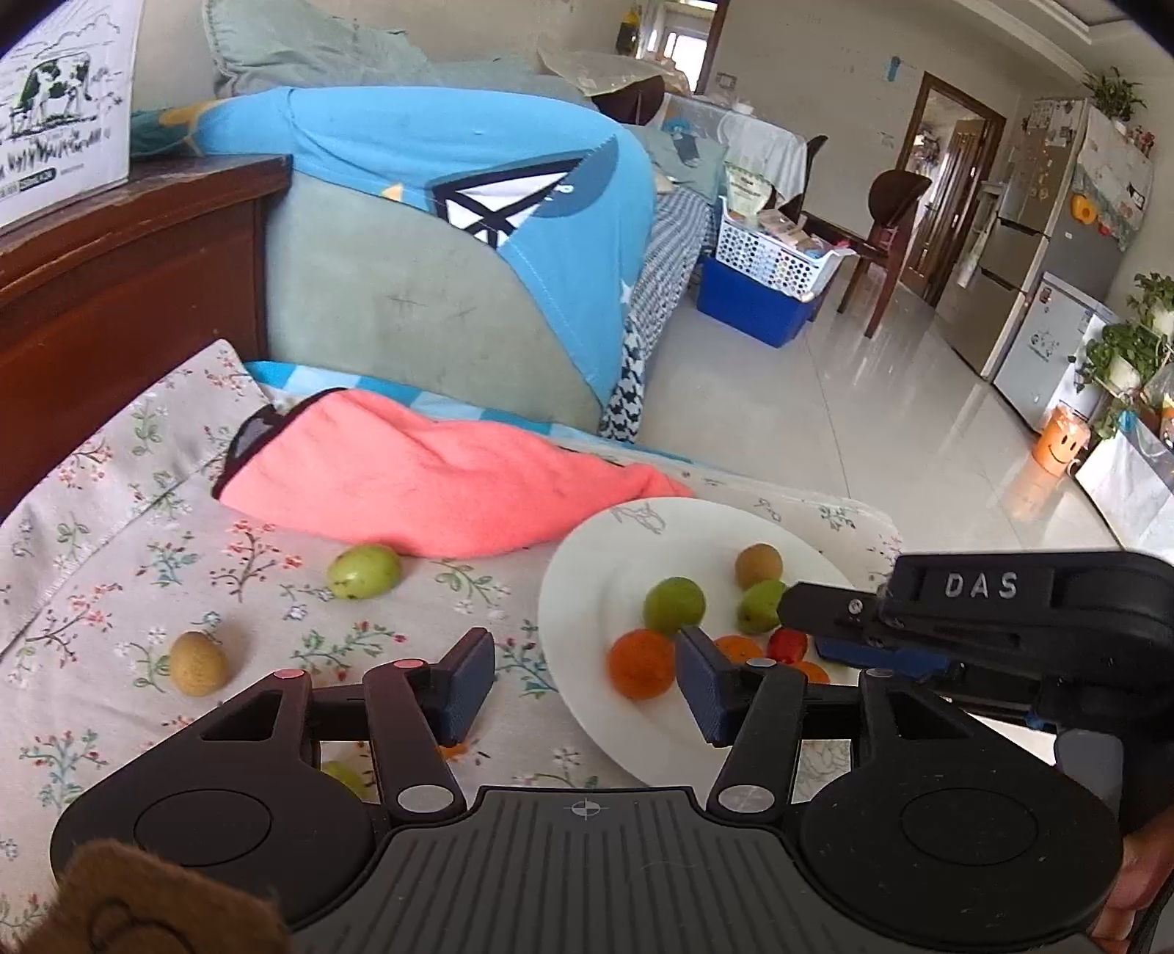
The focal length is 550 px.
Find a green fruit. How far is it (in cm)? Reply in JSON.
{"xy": [365, 571], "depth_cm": 24.6}
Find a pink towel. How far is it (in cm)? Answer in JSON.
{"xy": [456, 478], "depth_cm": 30.4}
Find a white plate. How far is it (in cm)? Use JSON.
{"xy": [580, 580], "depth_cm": 28.1}
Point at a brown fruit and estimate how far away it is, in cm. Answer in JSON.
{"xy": [199, 665], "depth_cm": 18.1}
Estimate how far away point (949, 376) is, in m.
2.173
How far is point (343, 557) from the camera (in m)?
0.247
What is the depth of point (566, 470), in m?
0.341
